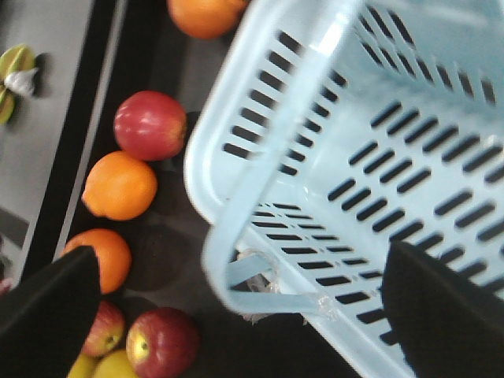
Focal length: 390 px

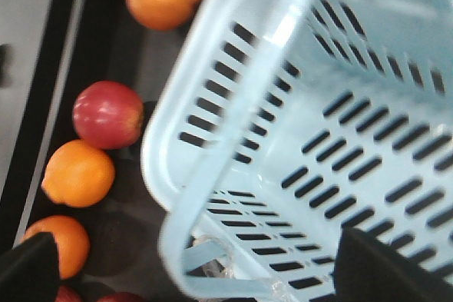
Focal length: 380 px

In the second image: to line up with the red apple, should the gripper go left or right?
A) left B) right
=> A) left
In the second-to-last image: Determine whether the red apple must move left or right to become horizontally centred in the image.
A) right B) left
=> A) right
